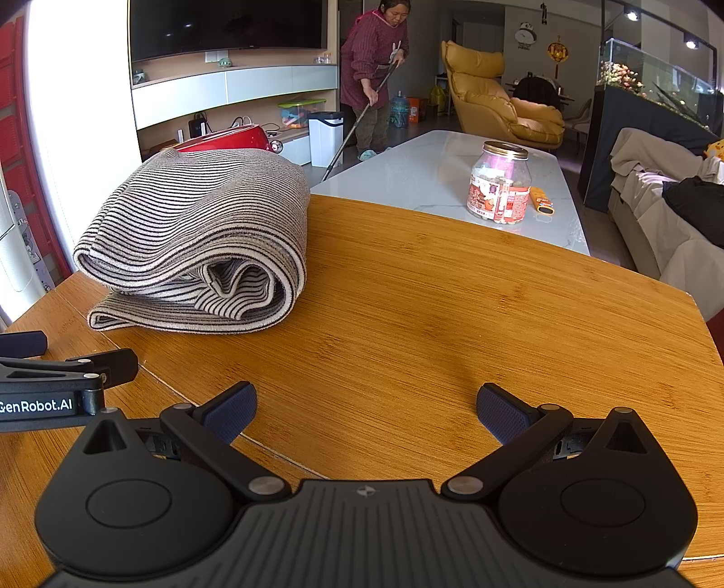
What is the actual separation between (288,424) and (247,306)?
6.8 centimetres

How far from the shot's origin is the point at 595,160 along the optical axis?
166.4 cm

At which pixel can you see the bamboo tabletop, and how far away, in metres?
(453,317), 0.203 metres

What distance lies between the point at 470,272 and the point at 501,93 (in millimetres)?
2619

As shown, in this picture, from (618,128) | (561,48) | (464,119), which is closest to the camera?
(618,128)

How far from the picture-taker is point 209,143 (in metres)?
0.57

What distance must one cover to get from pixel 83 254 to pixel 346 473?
194 millimetres

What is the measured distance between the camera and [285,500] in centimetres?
5.4

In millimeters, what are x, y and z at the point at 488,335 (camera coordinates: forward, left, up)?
(190, -72, -17)

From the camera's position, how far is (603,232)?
154.9cm

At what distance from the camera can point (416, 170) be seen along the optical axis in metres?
0.85

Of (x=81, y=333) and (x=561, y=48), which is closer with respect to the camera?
(x=81, y=333)

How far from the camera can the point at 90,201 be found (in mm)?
1025

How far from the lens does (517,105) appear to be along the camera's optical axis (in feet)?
6.05

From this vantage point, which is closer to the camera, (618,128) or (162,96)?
(162,96)

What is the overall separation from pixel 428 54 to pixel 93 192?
4.92 m

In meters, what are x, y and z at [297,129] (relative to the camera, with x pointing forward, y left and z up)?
(2.188, 0.499, 1.293)

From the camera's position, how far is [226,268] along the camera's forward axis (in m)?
0.17
